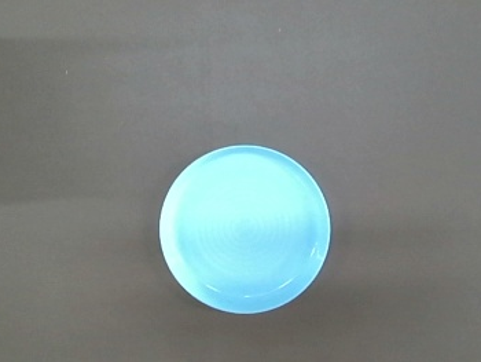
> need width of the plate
7.3 in
